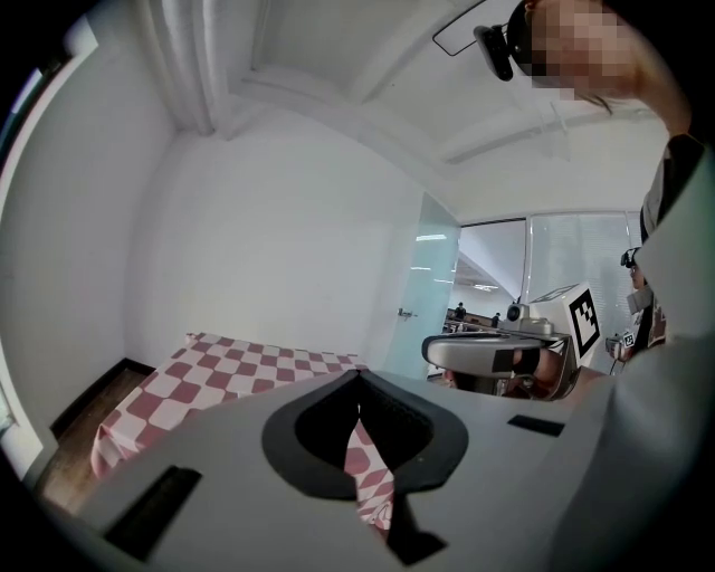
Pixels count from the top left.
How far off is the point at (398,407) from whoever took this picture?
A: 0.066 m
B: 0.134 m
C: 0.270 m
Answer: A
Looking at this photo, is the point at (229,248) farther from the camera than the point at (385,236)?
A: No
B: Yes
Answer: A
i need the depth for the point at (277,215)
A: 0.533 m
B: 1.166 m
C: 2.550 m
Answer: B
Is the point at (218,399) nearer to the camera than the point at (316,259), or the other way round?
A: the point at (316,259)
B: the point at (218,399)
Answer: B
What's the camera depth reading for the point at (356,175)?
A: 2.694 m
B: 1.431 m
Answer: B
I'm wondering how far the point at (218,399) is from the point at (229,248).
A: 0.662 m
B: 0.408 m
C: 0.251 m
D: 1.074 m
Answer: D
